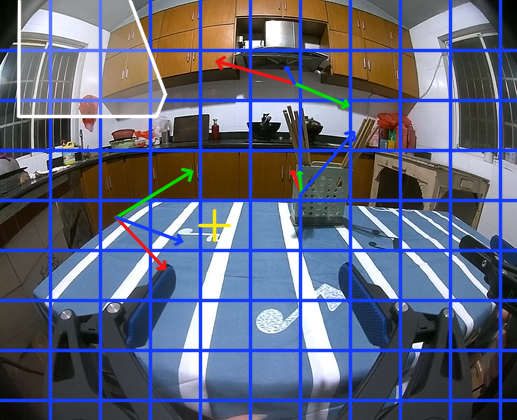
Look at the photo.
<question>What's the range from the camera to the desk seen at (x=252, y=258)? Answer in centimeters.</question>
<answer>33</answer>
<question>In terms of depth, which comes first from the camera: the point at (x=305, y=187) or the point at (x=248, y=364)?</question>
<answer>point at (x=248, y=364)</answer>
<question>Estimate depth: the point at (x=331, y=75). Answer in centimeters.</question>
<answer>149</answer>
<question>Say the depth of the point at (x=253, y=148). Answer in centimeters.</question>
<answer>153</answer>
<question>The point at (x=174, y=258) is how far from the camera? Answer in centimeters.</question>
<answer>32</answer>
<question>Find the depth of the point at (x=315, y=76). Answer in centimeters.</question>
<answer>175</answer>
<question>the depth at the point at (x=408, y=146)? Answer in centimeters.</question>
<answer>161</answer>
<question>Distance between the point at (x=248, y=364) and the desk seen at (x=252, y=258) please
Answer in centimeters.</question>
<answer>19</answer>
